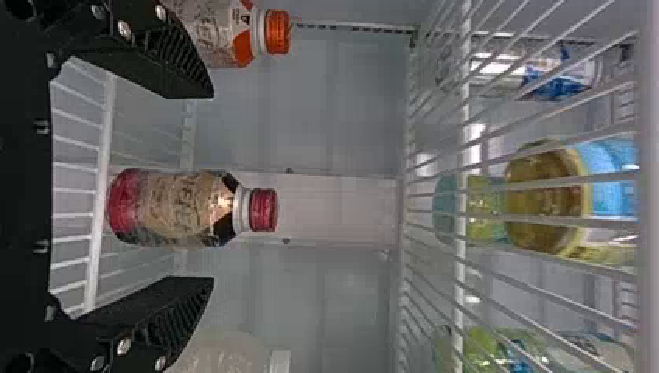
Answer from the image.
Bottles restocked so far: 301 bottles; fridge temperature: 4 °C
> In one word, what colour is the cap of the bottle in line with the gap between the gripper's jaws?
Red
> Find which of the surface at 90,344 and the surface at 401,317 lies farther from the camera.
Of the surface at 90,344 and the surface at 401,317, the more distant from the viewpoint is the surface at 401,317.
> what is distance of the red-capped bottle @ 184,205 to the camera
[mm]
From the lens, the red-capped bottle @ 184,205 is about 259 mm away.
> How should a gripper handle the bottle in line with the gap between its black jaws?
Grip it gently but firmly around its body, and lift it clear of the rack without squeezing too hard.
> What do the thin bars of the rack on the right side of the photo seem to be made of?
White coated metal wire
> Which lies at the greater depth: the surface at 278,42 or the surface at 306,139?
Given the surface at 278,42 and the surface at 306,139, the farther one from the lens is the surface at 306,139.
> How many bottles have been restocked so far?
So far, 301 bottles have been restocked.
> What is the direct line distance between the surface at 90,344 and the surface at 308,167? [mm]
The straight-line distance between the surface at 90,344 and the surface at 308,167 is 364 mm.
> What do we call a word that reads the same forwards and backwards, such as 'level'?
A word that reads the same in both directions is called a palindrome.
